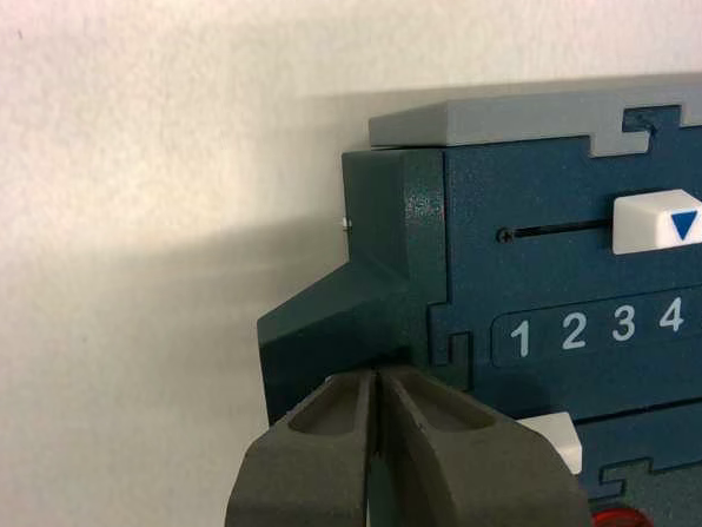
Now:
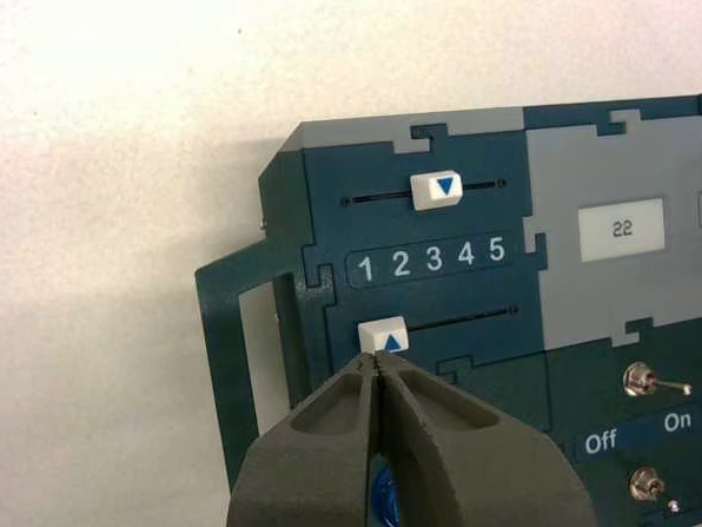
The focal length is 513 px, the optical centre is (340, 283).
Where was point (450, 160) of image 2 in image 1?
[677, 169]
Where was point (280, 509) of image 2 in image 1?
on the gripper
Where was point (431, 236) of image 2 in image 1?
[626, 289]
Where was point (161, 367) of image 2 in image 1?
[201, 389]
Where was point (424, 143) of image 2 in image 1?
[641, 139]
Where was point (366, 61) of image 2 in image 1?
out of view
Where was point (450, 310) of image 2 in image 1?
[633, 397]
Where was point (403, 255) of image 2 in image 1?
[579, 318]
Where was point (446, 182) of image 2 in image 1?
[685, 218]
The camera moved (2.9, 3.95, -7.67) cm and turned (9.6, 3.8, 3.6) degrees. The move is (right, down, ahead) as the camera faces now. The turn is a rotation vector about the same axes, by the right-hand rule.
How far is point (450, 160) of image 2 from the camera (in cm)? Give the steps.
Match in image 1: (677, 169)
Lens distortion: small
With the camera's turn undone = (677, 169) rotated by (-9.6, -3.8, -3.6) degrees = (618, 241)
Parallax in x = 618 - 450 = 168 px
Pixels from centre = 618 - 340 = 278 px
Depth = (focal length * move right - pixels from centre * move ahead) / parallax = (513 * 2.9 - 278 * (-7.67)) / 168 = (1487.7 - (-2132.26)) / 168 = 3619.96 / 168 = 21.5 cm
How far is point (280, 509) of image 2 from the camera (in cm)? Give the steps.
Match in image 1: it moves with the camera, so can't triangulate
Estimated depth: about 7.0 cm
